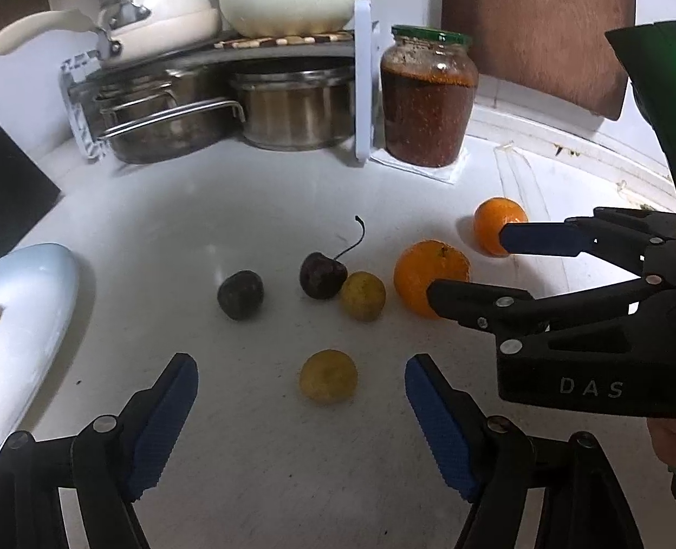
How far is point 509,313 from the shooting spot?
110 millimetres

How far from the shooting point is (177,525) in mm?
107

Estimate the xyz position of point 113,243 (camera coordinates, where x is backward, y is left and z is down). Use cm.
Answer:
(-24.5, 19.7, -2.7)

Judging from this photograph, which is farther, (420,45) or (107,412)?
(420,45)

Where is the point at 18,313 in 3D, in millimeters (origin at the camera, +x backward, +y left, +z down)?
(-177, 259, 34)

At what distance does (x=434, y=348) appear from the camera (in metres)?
0.183

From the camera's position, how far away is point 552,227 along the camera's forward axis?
157 mm

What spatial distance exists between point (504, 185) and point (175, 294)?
33.2cm

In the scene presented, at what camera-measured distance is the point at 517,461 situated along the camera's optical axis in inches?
2.41

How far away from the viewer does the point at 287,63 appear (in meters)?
0.287

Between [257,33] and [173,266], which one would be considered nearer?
[173,266]

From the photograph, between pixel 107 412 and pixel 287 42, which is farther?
pixel 287 42

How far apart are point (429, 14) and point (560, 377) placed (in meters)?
0.448

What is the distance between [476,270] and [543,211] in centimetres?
14.1

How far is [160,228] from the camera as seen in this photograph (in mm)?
260

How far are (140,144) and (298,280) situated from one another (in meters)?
0.292

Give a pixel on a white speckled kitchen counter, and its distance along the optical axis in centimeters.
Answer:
(284, 509), 12.0 centimeters

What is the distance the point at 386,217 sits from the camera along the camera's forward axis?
27.1 centimetres

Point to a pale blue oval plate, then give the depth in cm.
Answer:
(29, 293), 19.1 cm
